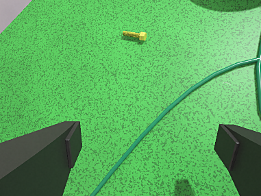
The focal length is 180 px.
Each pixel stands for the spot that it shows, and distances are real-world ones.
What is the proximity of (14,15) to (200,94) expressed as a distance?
0.444 meters

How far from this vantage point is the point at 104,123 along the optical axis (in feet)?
0.568

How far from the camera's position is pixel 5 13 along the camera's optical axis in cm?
39.6

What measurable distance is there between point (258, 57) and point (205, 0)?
0.080 meters

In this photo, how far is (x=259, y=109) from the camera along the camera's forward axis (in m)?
0.137

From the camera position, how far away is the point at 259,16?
0.163 m

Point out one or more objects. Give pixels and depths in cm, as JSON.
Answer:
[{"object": "bolt", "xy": [136, 35], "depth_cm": 18.7}]

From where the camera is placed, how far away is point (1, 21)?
399mm

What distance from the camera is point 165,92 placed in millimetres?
165

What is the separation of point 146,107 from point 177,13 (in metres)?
0.104

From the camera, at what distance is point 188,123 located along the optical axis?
0.152 m

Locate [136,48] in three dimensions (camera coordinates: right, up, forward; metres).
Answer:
(0.006, 0.051, 0.189)

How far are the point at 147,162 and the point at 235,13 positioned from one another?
0.517ft

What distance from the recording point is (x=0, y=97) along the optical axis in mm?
222

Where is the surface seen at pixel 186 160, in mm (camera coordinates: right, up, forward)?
(44, -50, 143)
